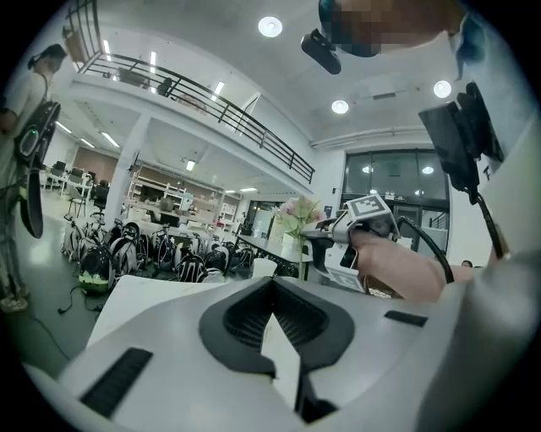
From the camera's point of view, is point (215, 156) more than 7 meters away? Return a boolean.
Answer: False
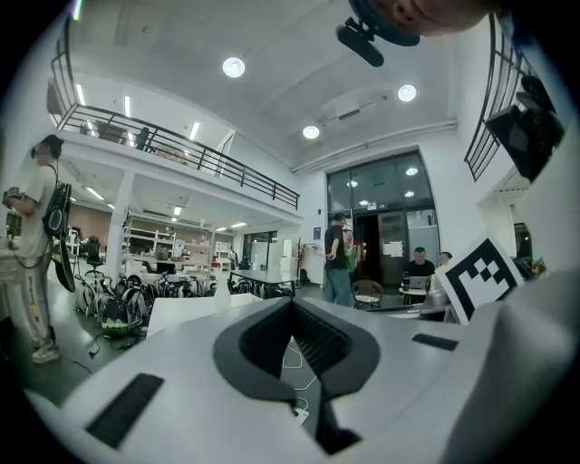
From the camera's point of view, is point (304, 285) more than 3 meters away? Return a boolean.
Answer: True
